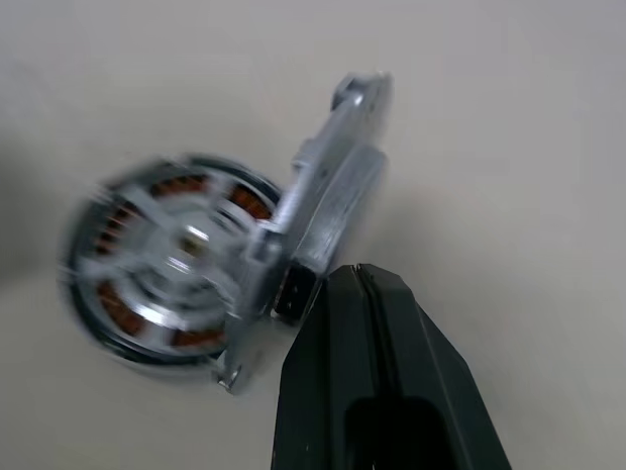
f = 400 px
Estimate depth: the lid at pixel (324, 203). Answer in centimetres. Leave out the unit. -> 9.2
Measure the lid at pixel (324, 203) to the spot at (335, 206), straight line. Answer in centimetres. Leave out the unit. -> 0.3
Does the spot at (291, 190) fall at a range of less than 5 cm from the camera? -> no
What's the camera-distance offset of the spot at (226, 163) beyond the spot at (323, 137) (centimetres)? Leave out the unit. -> 7.7
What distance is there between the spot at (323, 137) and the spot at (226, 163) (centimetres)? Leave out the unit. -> 8.6
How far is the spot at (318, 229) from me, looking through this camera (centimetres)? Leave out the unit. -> 8.9
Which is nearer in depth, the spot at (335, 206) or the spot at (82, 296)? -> spot at (335, 206)
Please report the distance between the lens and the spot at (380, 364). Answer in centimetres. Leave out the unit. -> 6.4
